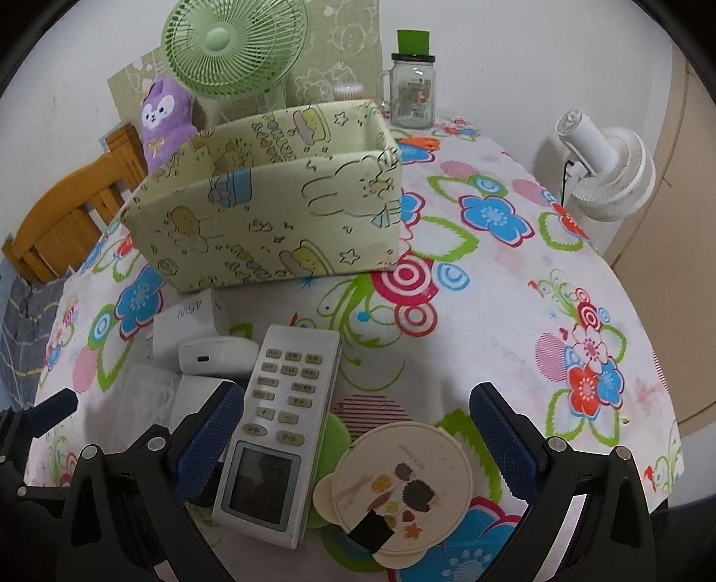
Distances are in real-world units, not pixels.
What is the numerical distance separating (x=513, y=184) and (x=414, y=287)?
23.0 centimetres

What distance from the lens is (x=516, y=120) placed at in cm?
49.1

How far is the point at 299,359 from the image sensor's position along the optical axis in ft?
0.479

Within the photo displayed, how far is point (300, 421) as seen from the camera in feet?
0.412

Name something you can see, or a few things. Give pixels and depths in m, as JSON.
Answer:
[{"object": "remote control", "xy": [279, 429], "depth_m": 0.123}, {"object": "green cartoon storage box", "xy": [268, 211], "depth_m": 0.151}, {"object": "floral tablecloth", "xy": [515, 286], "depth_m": 0.196}, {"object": "round cream compact", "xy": [399, 481], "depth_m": 0.117}]

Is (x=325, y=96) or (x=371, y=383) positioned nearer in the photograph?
(x=371, y=383)

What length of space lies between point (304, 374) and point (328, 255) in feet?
0.278

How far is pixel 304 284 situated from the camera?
21.2 centimetres

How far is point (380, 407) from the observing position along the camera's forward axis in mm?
155

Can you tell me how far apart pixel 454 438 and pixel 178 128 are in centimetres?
60.9

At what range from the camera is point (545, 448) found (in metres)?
0.061

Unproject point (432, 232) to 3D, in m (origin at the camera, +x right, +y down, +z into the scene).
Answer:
(0.069, -0.067, 0.236)

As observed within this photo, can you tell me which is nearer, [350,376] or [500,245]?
[350,376]

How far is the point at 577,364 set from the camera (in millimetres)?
152

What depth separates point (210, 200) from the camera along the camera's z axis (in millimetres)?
137

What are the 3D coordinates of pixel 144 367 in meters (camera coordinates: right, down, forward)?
(-0.178, 0.051, 0.177)

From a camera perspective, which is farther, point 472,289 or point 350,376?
point 472,289

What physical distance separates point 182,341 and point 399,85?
46.3 cm
